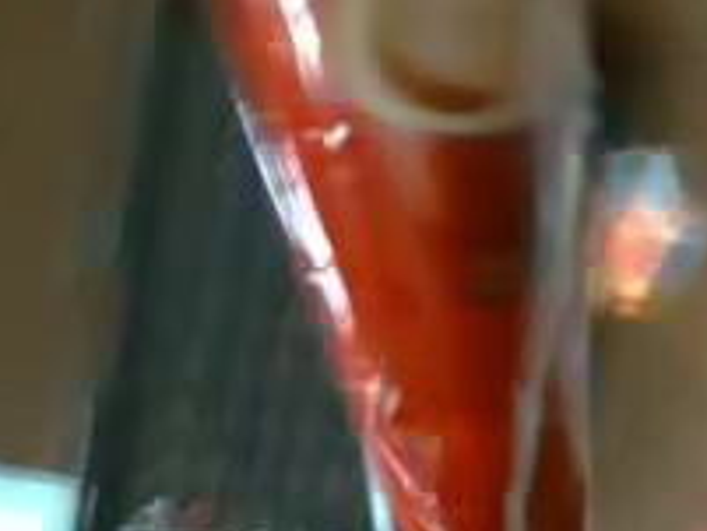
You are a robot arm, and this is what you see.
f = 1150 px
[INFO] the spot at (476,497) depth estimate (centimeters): 8.2
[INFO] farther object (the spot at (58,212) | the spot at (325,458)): spot at (58,212)
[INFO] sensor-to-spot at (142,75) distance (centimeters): 55.6
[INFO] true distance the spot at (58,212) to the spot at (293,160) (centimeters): 90.2
